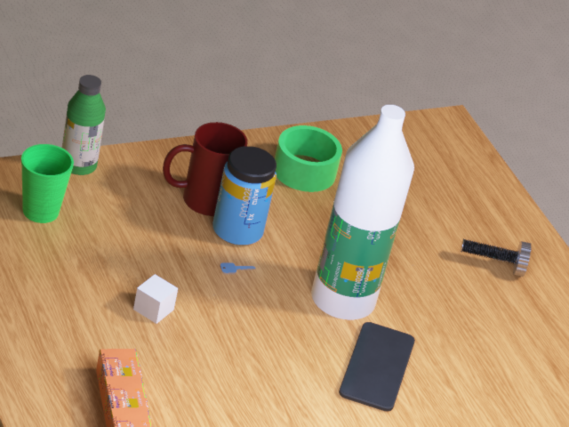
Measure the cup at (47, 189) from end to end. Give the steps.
Real span ≈ 10.5 cm
Endpoints: (47, 144), (47, 222)
Span in the image = 222 - 144 = 78 px
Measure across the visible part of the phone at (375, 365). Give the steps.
Real span ≈ 7.2 cm
Endpoints: (350, 357), (403, 375)
Span in the image = sqrt((403 - 350)^2 + (375 - 357)^2) = 56 px
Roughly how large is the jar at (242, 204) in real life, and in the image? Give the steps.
Real span ≈ 13.6 cm
Endpoints: (234, 244), (255, 146)
Span in the image = sqrt((255 - 234)^2 + (244 - 146)^2) = 100 px
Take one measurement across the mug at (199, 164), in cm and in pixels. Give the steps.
Real span ≈ 11.8 cm
Endpoints: (183, 199), (219, 122)
Span in the image = sqrt((219 - 183)^2 + (199 - 122)^2) = 85 px
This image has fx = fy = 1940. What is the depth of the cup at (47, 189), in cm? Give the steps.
Depth = focal length * real span / span in the image = 1940 * 10.5 / 78 = 261.2 cm
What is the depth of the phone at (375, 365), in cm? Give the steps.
Depth = focal length * real span / span in the image = 1940 * 7.2 / 56 = 249.4 cm
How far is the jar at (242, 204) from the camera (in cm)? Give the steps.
Depth = focal length * real span / span in the image = 1940 * 13.6 / 100 = 263.8 cm
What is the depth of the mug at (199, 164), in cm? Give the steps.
Depth = focal length * real span / span in the image = 1940 * 11.8 / 85 = 269.3 cm
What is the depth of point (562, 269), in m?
2.723
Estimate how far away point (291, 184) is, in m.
2.752
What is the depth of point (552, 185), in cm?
413.3
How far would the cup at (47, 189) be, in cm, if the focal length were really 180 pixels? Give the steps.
Depth = focal length * real span / span in the image = 180 * 10.5 / 78 = 24.2 cm
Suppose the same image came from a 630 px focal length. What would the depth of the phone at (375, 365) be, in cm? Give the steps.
Depth = focal length * real span / span in the image = 630 * 7.2 / 56 = 81.0 cm
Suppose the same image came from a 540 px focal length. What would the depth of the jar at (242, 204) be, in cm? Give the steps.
Depth = focal length * real span / span in the image = 540 * 13.6 / 100 = 73.4 cm
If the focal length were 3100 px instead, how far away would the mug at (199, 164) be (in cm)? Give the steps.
Depth = focal length * real span / span in the image = 3100 * 11.8 / 85 = 430.4 cm
